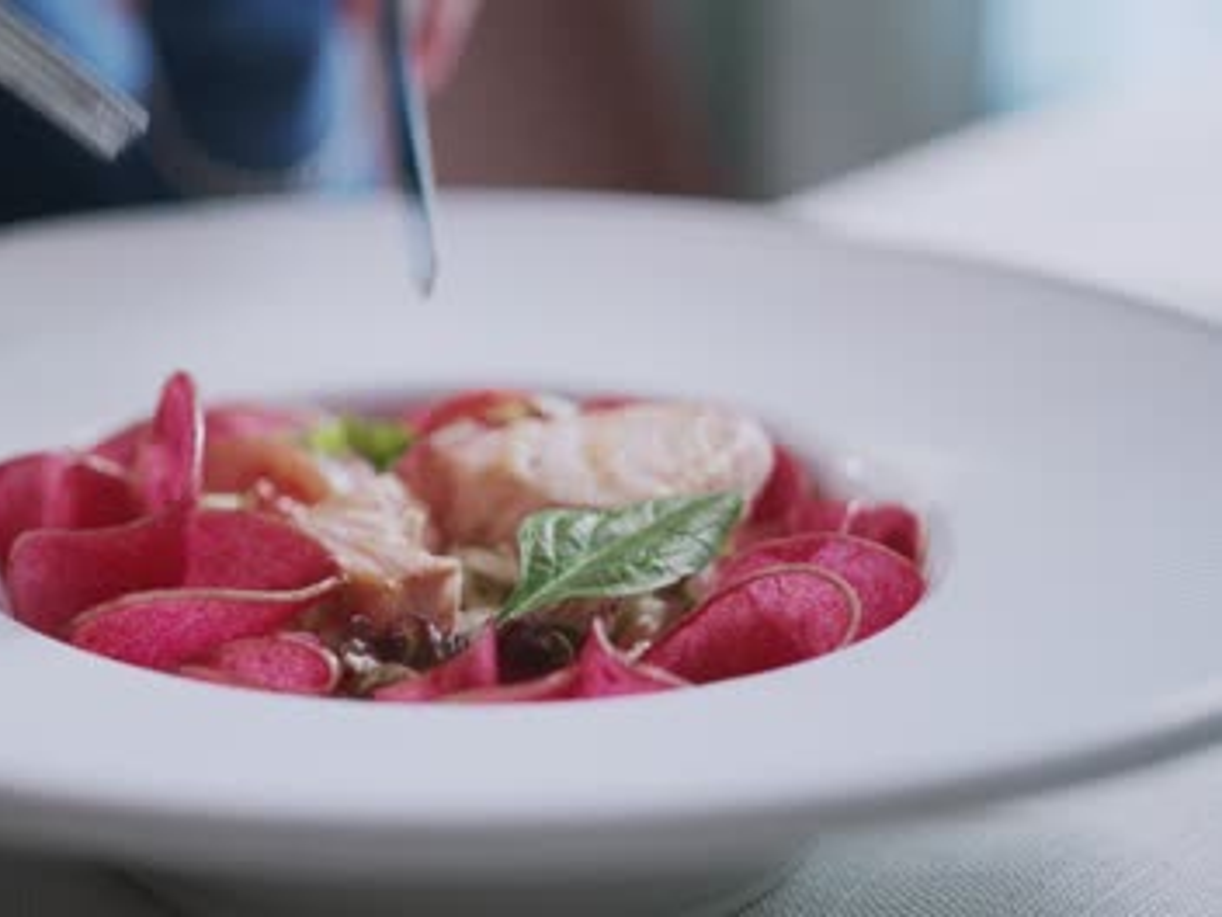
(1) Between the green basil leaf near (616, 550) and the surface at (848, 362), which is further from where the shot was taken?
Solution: The surface at (848, 362).
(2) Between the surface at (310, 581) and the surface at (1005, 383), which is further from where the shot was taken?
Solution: The surface at (1005, 383).
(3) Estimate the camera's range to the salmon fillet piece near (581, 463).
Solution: 56.0 cm.
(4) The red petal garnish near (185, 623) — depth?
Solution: 49.0 cm.
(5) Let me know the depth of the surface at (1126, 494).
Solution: 52.4 cm.
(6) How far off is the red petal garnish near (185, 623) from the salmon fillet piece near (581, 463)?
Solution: 9.6 cm.
